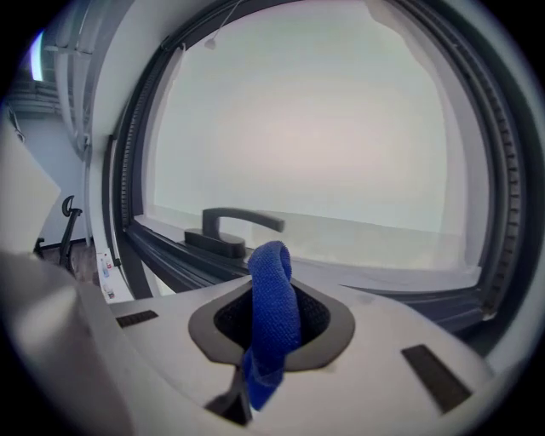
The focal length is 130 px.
In this picture, how far from the camera is the spot at (x=212, y=146)?

19.9 cm

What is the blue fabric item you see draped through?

A dark-rimmed opening

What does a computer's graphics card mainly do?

It processes and renders images so they can be shown on a display.

How far off is the cloth @ (x=272, y=298) from whoever took this picture?

6.3 cm

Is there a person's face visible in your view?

No, there isn't

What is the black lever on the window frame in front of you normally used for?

Opening and closing the window

